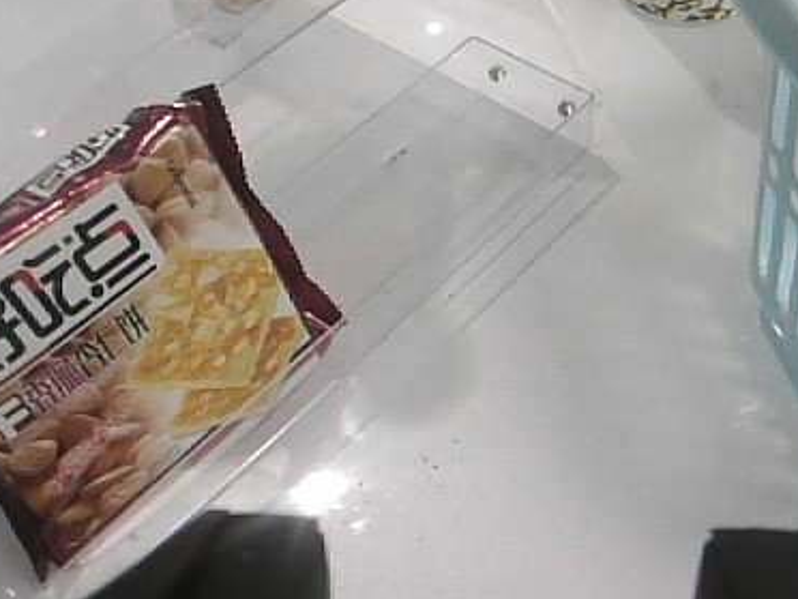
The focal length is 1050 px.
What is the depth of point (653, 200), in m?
0.507
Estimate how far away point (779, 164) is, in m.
0.384
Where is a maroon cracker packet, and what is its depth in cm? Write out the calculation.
Position in the image: (127, 310)
Edge pixels: (7, 198), (192, 449)
Apparent span = sqrt((192 - 7)^2 + (449 - 198)^2) = 312 px
True span ≈ 11.1 cm
Depth = focal length * true span / apparent span = 1050 * 11.1 / 312 = 37.4 cm
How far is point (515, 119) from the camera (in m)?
0.544
